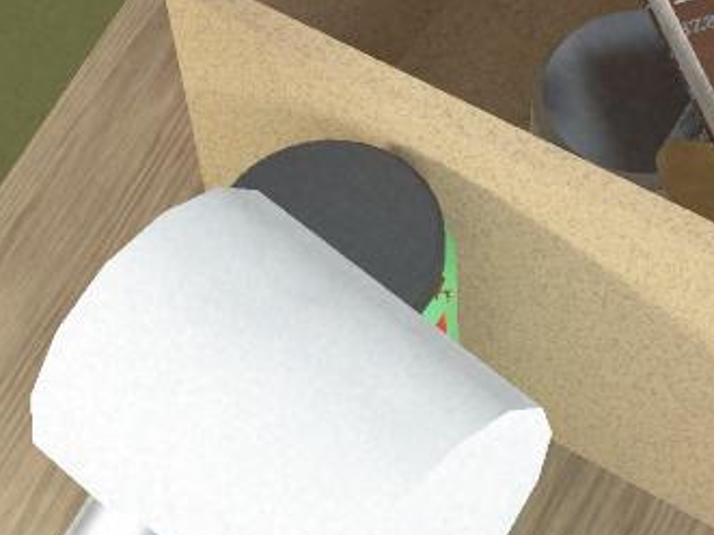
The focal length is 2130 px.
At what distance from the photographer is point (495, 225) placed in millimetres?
691

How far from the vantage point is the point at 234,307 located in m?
0.432

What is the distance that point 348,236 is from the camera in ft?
2.172

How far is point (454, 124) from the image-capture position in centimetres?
66.0
